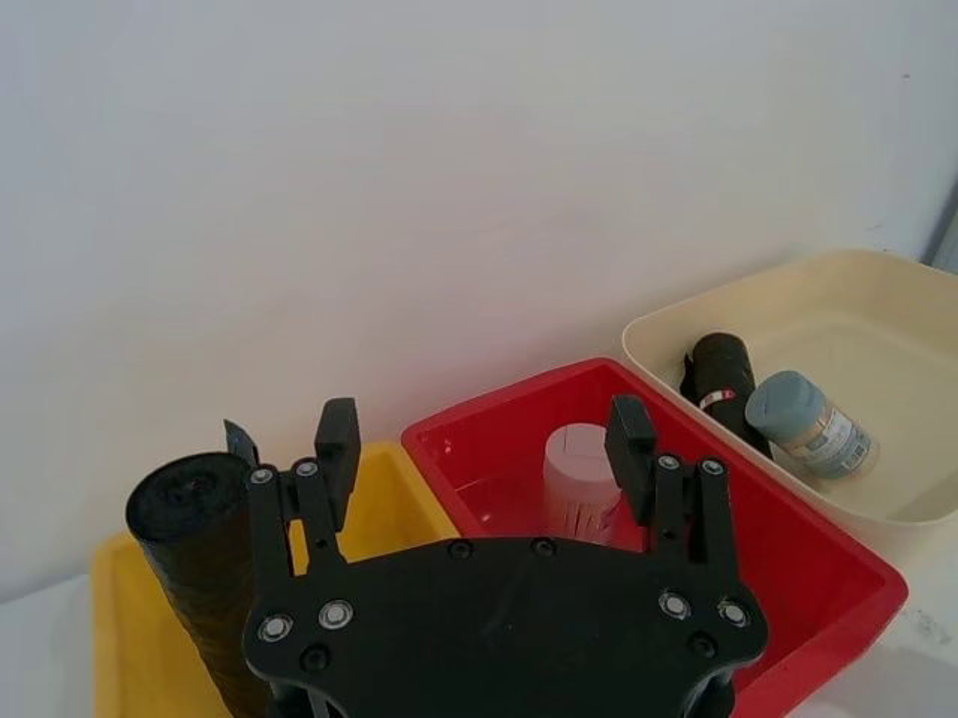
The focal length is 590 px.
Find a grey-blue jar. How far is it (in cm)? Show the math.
Position in the image: (806, 424)
Edge pixels: (761, 386), (856, 472)
Size in the image = √((856 - 761)² + (472 - 386)²) = 128 px
Actual size ≈ 10.4 cm
Depth = focal length · actual size / size in the image = 590 · 10.4 / 128 = 47.9 cm
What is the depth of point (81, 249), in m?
0.301
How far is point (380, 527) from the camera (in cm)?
40.8
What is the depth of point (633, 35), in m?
0.409
